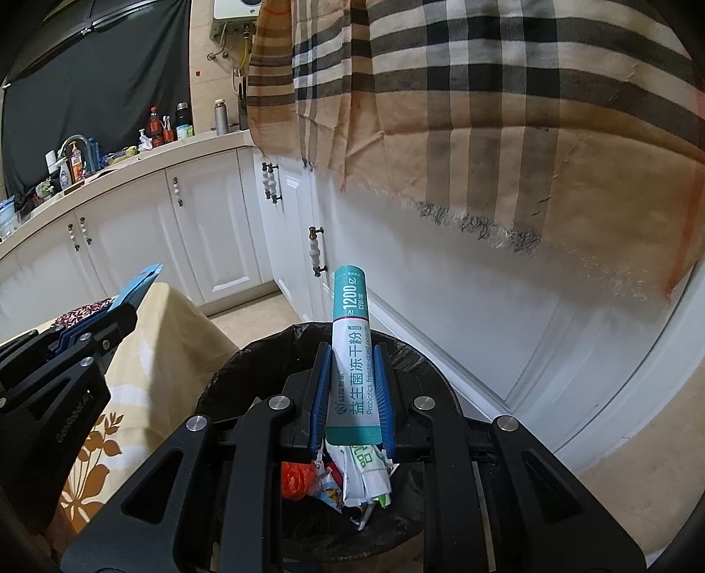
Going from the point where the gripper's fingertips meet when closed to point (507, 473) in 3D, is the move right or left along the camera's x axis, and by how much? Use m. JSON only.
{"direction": "right", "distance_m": 0.035}

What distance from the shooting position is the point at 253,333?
1080 millimetres

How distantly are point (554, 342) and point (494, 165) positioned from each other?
0.17 m

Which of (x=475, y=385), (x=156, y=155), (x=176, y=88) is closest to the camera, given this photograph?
(x=475, y=385)

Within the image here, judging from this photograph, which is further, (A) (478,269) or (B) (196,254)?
(B) (196,254)

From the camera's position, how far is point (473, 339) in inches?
11.45

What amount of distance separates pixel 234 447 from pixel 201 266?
45.71 inches

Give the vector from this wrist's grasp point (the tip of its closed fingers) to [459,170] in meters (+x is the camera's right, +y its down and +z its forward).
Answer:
(0.077, -0.120, 0.049)

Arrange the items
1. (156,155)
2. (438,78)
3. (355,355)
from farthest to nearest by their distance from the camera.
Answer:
(156,155)
(438,78)
(355,355)

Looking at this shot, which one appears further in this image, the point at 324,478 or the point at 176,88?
the point at 176,88

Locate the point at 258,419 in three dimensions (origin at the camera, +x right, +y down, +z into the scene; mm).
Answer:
(-27, 38, 67)

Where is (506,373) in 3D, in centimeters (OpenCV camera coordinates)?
(17.0, 10.0, 25.5)

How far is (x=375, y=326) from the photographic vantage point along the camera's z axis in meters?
0.49

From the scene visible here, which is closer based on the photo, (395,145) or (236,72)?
(395,145)

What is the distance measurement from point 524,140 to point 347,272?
0.14 meters

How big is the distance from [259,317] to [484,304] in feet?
3.50

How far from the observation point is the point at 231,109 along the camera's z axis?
115.9cm

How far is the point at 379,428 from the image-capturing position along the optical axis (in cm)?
9.4

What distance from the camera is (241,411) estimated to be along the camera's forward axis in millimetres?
290

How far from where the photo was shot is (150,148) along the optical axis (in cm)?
104.1

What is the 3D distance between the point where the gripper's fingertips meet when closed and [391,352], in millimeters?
192

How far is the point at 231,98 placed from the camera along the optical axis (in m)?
1.13

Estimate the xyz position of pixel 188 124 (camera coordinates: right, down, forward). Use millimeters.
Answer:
(-930, -901, 1122)

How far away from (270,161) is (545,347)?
2.610 feet

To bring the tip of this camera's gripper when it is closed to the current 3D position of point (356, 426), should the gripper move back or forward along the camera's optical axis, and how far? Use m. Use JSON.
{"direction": "back", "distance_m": 0.035}

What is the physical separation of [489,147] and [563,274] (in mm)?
117

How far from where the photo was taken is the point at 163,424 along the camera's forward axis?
0.528 ft
